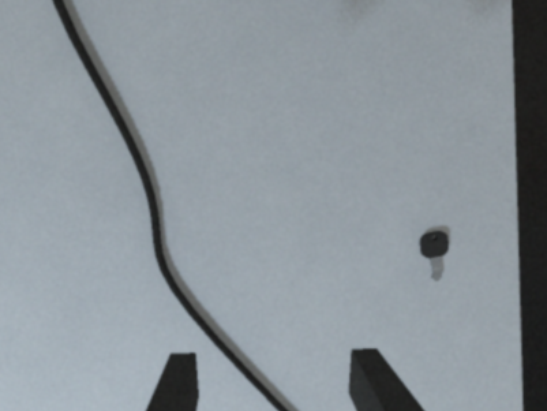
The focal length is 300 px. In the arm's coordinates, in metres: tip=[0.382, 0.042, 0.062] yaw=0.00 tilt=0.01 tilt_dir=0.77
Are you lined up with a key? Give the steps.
Key: at (434, 250)
Going straight down, the gripper lands at: (256, 263)
Offset right in the picture ≈ 0.132 m
Offset up in the picture ≈ 0.007 m
Picture right, in the arm's axes = (cos(yaw), sin(yaw)) = (cos(0.00), sin(0.00)) = (1.000, 0.000)
Picture up, in the arm's axes = (-sin(yaw), cos(yaw)) = (0.000, 1.000)
Move = offset right × picture right + offset up × picture up = 0.132 × (1.000, 0.000) + 0.007 × (0.000, 1.000) = (0.132, 0.007) m
Goal = tip + move = (0.382, 0.042) + (0.132, 0.007) = (0.514, 0.049) m
Distance to move = √(0.132² + 0.007²) = 0.132 m
Lined up (within 0.02 m)? 0.132 ≥ 0.02, so no
